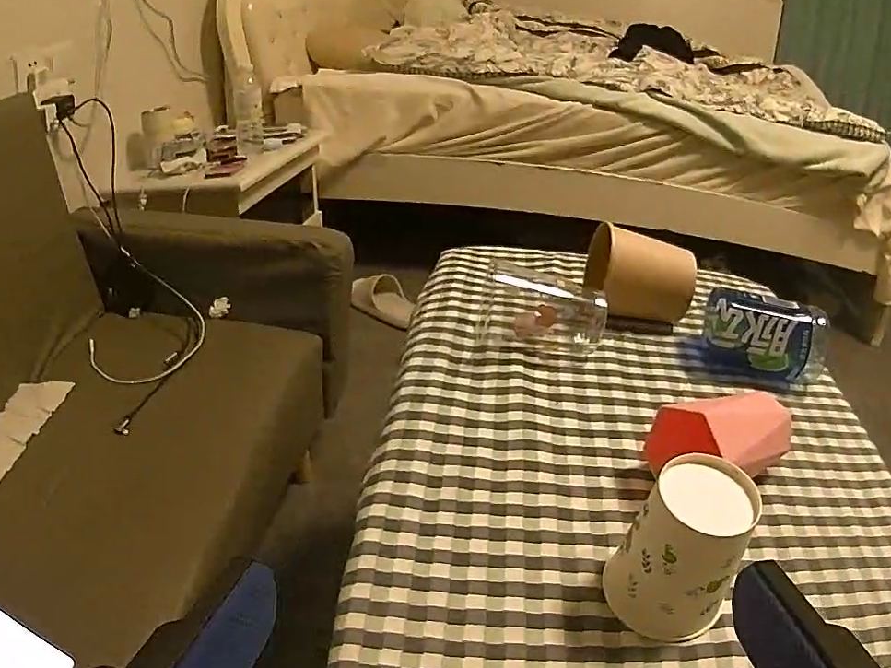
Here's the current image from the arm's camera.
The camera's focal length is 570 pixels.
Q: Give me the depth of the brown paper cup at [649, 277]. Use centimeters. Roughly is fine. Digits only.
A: 48
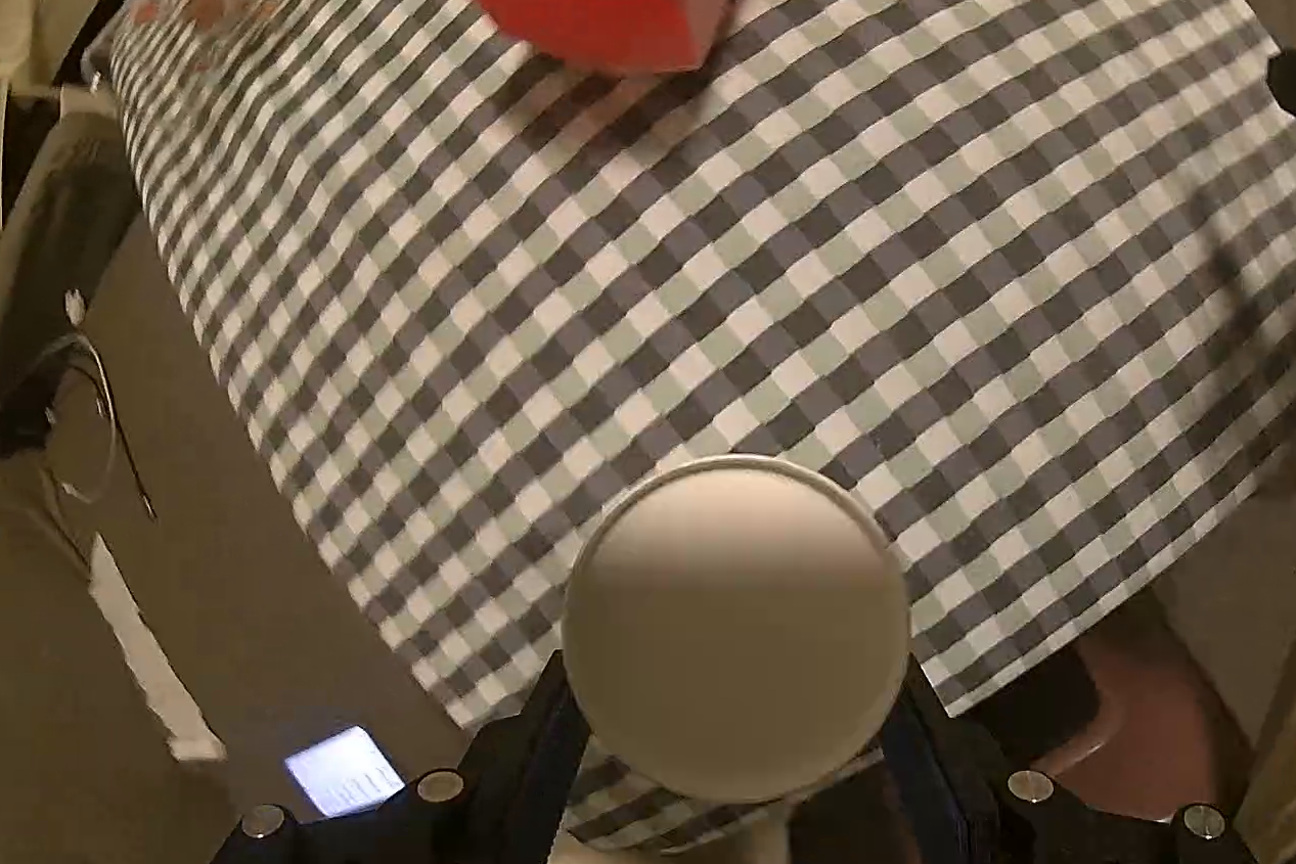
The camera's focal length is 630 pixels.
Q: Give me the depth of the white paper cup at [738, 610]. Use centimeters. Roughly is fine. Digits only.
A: 9
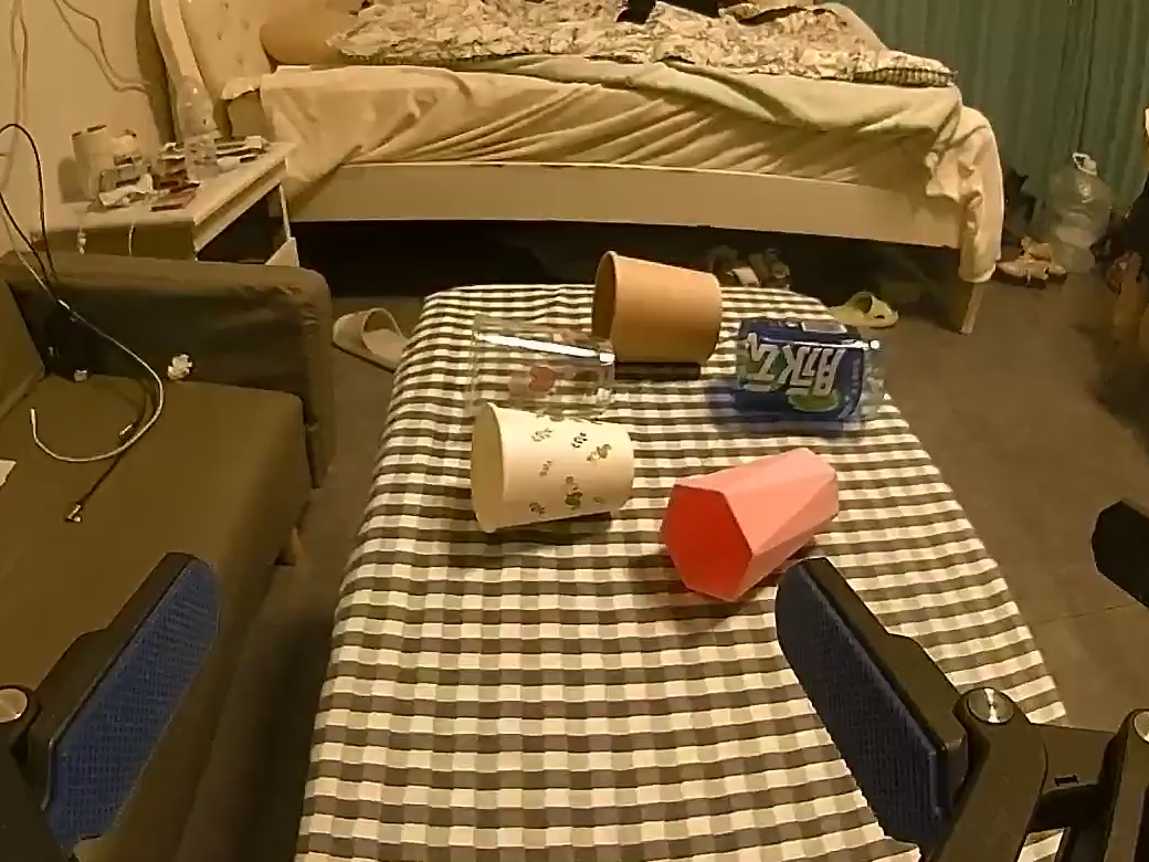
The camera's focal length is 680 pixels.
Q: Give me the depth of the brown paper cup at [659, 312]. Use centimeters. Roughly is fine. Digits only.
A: 49
